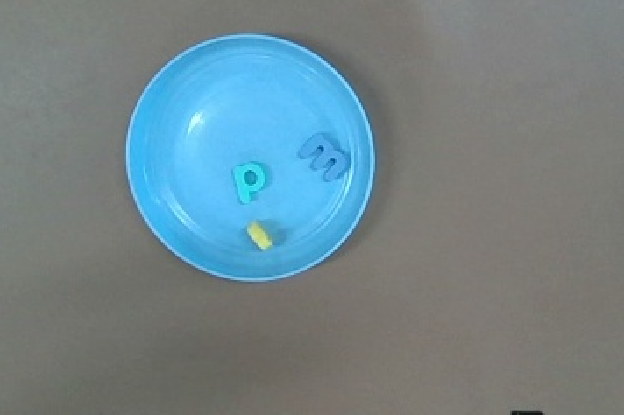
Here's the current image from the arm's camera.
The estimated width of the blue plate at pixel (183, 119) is 19.8 cm.
